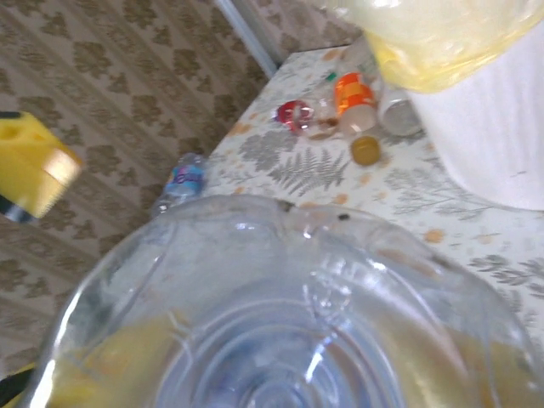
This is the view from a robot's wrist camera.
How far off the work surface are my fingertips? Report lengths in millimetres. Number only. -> 264
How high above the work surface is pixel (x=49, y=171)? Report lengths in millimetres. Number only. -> 311
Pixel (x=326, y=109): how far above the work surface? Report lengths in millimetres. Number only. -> 26
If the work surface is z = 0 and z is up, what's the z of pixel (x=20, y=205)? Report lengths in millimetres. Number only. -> 306
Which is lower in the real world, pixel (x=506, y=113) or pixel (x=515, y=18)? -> pixel (x=506, y=113)
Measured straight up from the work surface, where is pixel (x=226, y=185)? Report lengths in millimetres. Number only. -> 0
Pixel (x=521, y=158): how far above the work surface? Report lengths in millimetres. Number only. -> 88
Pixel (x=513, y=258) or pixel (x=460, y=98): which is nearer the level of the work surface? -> pixel (x=513, y=258)
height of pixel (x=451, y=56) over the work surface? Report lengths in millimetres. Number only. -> 200
